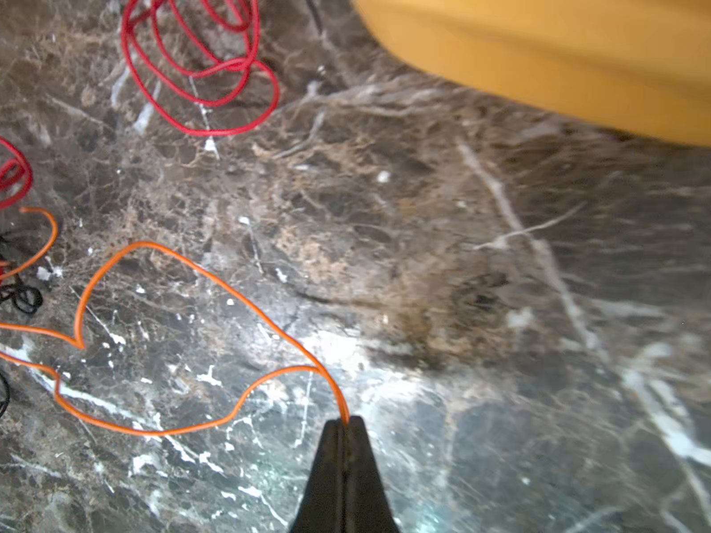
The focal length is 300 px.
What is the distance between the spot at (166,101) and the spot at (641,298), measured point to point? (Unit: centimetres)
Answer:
18.9 cm
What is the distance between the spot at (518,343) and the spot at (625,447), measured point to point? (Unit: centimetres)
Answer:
5.0 cm
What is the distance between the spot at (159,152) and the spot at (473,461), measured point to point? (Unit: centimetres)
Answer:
18.1 cm
